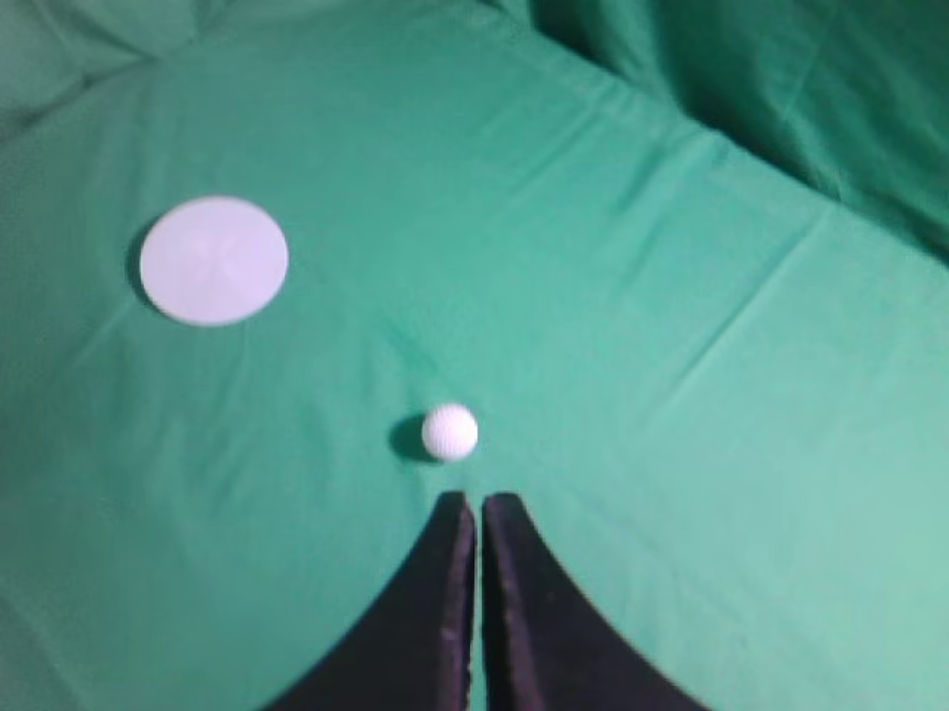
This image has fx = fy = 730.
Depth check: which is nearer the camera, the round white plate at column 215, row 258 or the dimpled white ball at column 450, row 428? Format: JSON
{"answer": "dimpled white ball"}
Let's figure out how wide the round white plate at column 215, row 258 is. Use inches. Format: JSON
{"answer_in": 4.9}
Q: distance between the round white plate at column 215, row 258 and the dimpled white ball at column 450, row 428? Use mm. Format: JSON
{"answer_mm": 269}
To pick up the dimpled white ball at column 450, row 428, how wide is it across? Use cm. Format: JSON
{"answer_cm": 3.8}
